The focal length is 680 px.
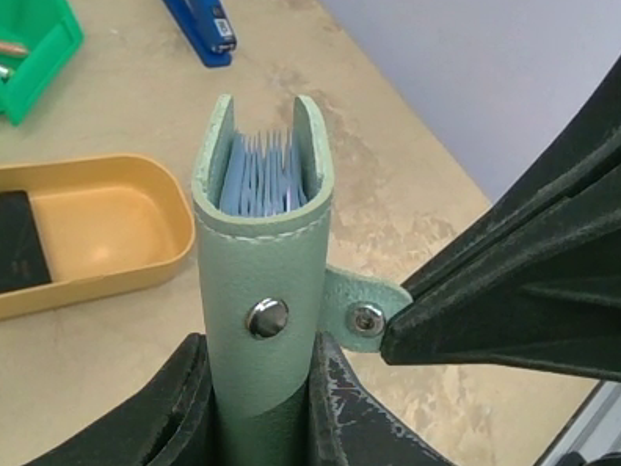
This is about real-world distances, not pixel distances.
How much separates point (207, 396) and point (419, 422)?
49.8 cm

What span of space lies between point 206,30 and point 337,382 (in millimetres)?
615

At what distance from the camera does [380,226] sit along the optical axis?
0.674 meters

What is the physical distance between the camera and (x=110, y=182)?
0.542 metres

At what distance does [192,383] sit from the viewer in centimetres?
10.6

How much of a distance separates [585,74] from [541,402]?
0.327 metres

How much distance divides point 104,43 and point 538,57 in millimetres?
439

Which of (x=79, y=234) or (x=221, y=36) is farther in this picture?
(x=221, y=36)

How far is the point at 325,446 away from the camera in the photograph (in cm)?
8.3

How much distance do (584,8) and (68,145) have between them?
1.640ft

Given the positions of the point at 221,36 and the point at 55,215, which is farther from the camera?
the point at 221,36

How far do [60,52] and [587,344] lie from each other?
1.676 feet

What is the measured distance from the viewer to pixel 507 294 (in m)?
0.163

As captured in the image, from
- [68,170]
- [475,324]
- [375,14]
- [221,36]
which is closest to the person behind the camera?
[475,324]

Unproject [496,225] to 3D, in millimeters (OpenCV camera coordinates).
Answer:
(45, -2, 164)

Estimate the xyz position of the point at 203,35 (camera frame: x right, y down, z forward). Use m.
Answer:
(-0.108, -0.198, 0.674)

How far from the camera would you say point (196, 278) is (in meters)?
0.546

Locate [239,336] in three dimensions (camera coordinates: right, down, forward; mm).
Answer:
(-11, 15, 101)

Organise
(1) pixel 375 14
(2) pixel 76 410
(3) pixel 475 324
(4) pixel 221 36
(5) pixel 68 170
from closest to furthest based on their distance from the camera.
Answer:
(3) pixel 475 324 → (2) pixel 76 410 → (5) pixel 68 170 → (4) pixel 221 36 → (1) pixel 375 14

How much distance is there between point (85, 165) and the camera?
1.684 ft

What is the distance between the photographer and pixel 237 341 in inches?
4.00

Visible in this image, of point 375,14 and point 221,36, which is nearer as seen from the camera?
point 221,36

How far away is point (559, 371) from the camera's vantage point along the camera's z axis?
17.5 centimetres
